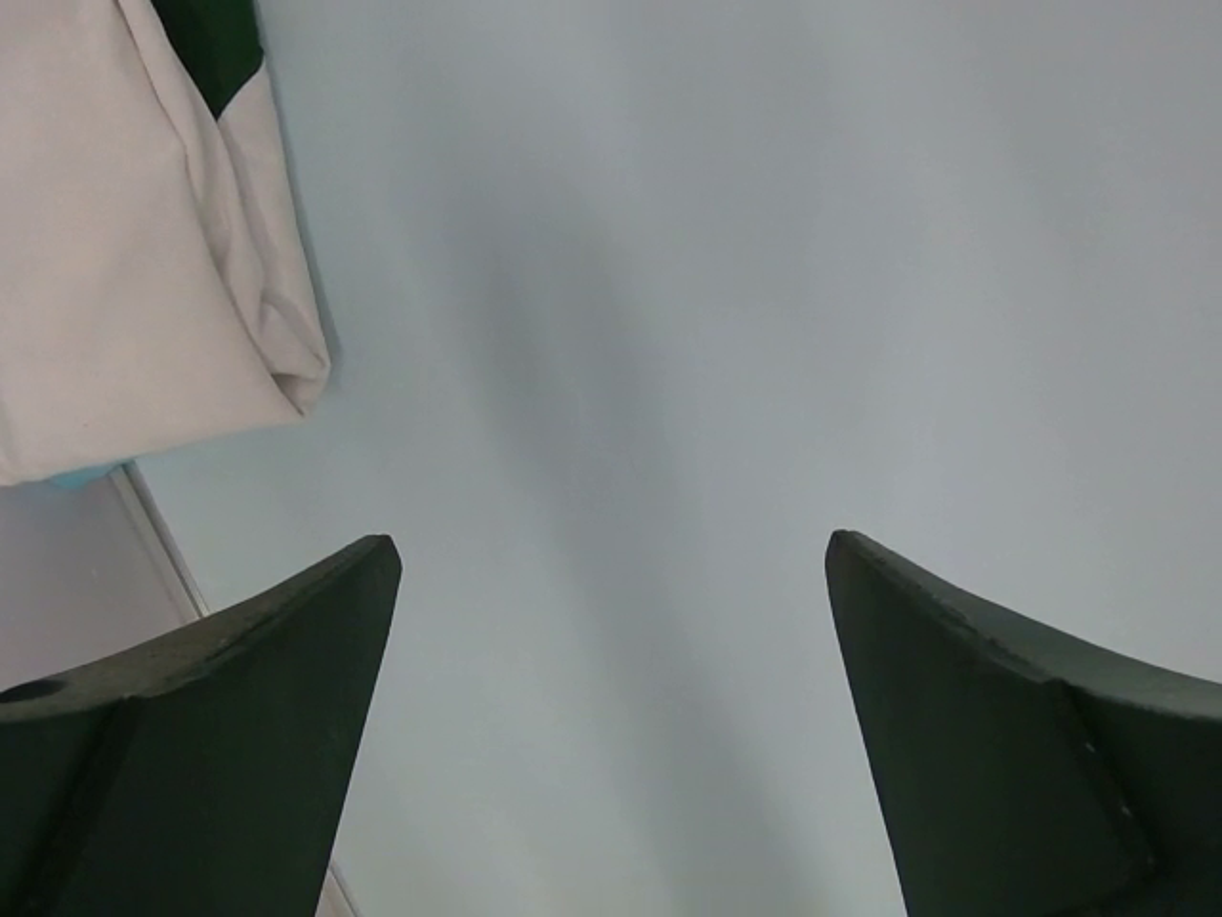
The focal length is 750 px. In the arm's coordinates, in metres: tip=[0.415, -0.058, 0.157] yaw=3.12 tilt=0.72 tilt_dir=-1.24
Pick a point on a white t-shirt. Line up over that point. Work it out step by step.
White t-shirt: pixel (134, 249)
Where the gripper would land: (721, 433)
Gap right in the image: about -0.207 m
Gap up in the image: about 0.070 m
Image right, in the arm's axes = (cos(yaw), sin(yaw)) = (cos(3.12), sin(3.12)) = (-1.000, 0.022)
Image up, in the arm's axes = (-sin(yaw), cos(yaw)) = (-0.022, -1.000)
Move = gap right * image right + gap up * image up = -0.207 * (-1.000, 0.022) + 0.070 * (-0.022, -1.000) = (0.205, -0.075) m
New position = tip + move = (0.415, -0.058) + (0.205, -0.075) = (0.620, -0.133) m
Length of the move = sqrt(0.205^2 + (-0.075)^2) = 0.218 m
Lined up before moving (within 0.02 m)? 0.218 >= 0.02, so no
